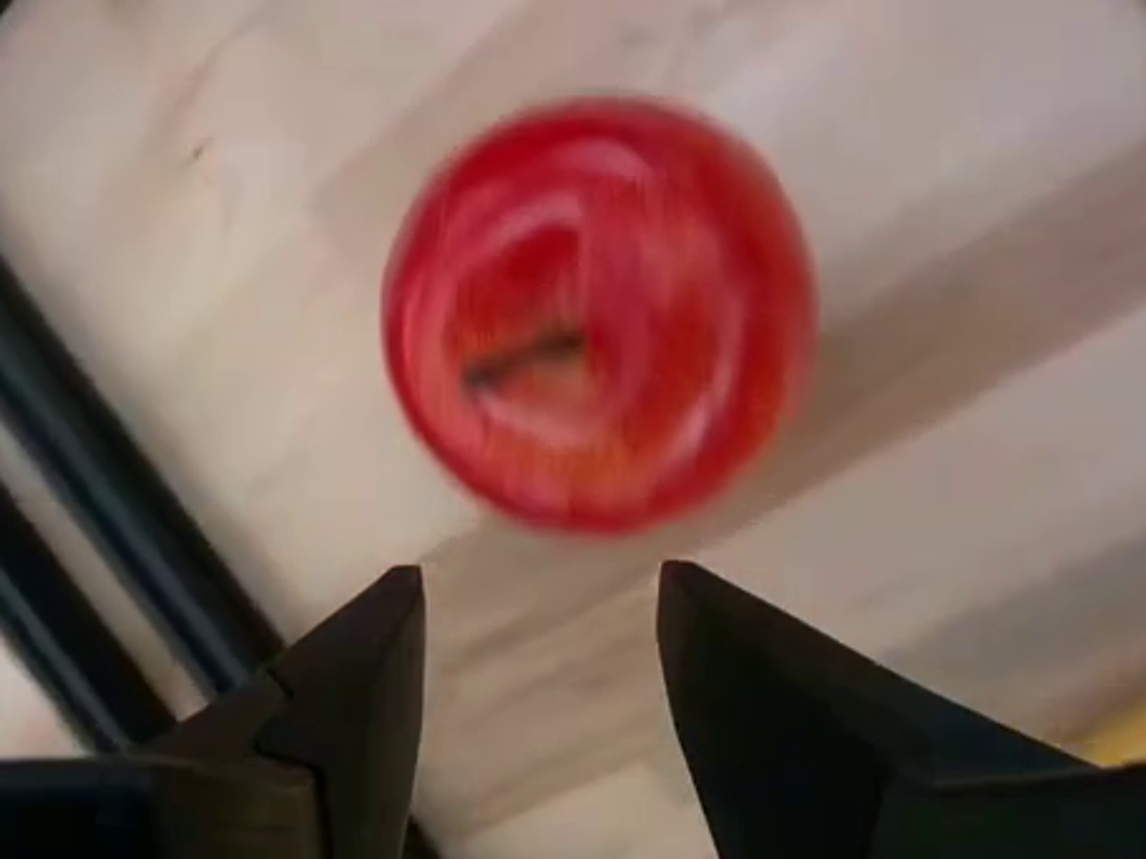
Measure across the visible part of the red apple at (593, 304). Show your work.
Actual size ≈ 7.1 cm
Edge pixels: (451, 162), (747, 458)
Size in the image = √((747 − 451)² + (458 − 162)²) = 419 px
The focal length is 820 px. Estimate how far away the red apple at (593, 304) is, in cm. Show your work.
Distance from the camera = focal length × actual size ÷ size in the image = 820 × 7.1 ÷ 419 = 13.9 cm
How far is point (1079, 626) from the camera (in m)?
0.18
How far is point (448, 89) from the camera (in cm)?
19.4
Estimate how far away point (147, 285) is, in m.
0.23
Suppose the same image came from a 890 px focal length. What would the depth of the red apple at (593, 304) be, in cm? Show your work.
Distance from the camera = focal length × actual size ÷ size in the image = 890 × 7.1 ÷ 419 = 15.1 cm
